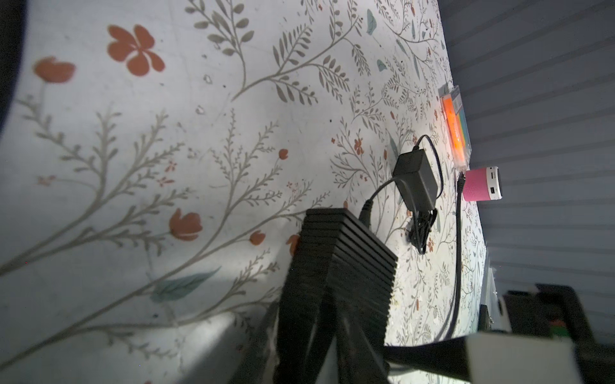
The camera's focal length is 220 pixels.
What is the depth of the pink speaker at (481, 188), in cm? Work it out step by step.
Actual size ≈ 5.8 cm
Edges: (479, 169), (483, 200)
Size in pixels = √((483 - 479)² + (200 - 169)²) = 31 px
Depth = focal length · actual size / size in pixels = 220 · 5.8 / 31 = 41.2 cm
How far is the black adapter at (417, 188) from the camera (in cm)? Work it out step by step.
Actual size ≈ 6.0 cm
Edges: (405, 153), (425, 211)
Size in pixels = √((425 - 405)² + (211 - 153)²) = 61 px
Depth = focal length · actual size / size in pixels = 220 · 6.0 / 61 = 21.6 cm
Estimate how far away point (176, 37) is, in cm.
8.6
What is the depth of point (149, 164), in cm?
7.5
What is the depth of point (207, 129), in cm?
9.1
